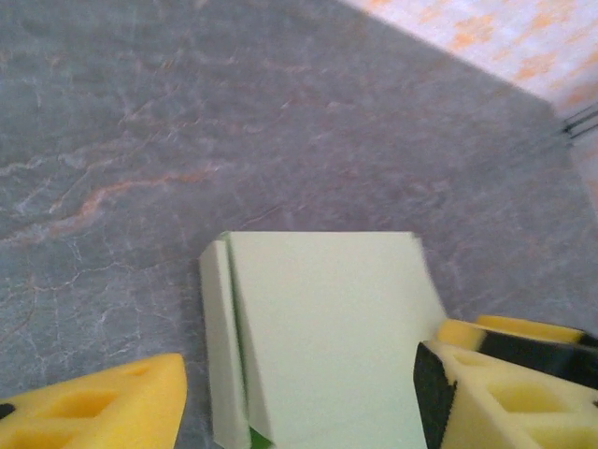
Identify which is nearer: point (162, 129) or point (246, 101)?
point (162, 129)

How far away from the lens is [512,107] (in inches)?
20.87

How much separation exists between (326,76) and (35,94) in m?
0.233

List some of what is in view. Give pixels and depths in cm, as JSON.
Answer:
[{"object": "box", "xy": [326, 326], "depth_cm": 19.2}]

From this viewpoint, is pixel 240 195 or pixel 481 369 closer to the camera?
pixel 481 369

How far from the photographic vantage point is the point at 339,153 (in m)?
0.317

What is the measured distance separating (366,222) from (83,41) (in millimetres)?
238

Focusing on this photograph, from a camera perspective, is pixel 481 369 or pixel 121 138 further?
pixel 121 138

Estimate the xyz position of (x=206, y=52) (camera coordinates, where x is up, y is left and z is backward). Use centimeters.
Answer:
(13.3, 6.8, -28.2)

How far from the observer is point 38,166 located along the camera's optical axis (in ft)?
0.649

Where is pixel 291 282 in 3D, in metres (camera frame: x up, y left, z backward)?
(-0.030, 0.002, -0.193)

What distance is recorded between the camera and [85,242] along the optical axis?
0.197m

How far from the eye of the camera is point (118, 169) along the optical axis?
8.60 inches

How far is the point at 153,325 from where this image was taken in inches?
7.84

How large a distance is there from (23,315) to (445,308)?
296mm

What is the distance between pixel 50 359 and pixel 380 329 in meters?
0.169

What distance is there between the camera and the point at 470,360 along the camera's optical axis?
7.9 centimetres

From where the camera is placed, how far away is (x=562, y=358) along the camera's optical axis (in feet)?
0.534
